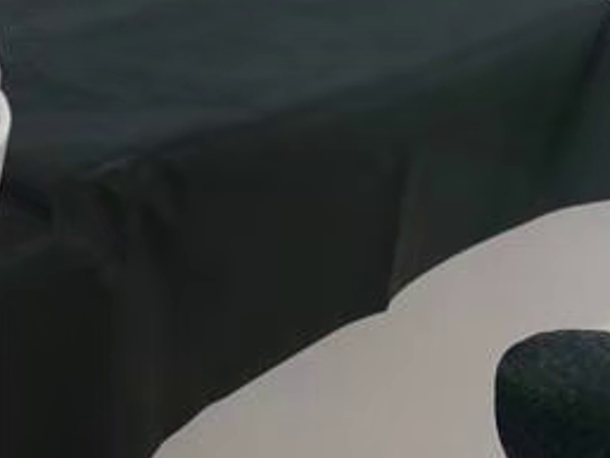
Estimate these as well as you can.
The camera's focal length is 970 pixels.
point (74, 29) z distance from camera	39.2 centimetres.
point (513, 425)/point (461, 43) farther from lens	Point (461, 43).
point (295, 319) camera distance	42.4 centimetres.
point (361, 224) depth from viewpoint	43.7 centimetres.
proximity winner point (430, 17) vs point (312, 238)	Point (312, 238).
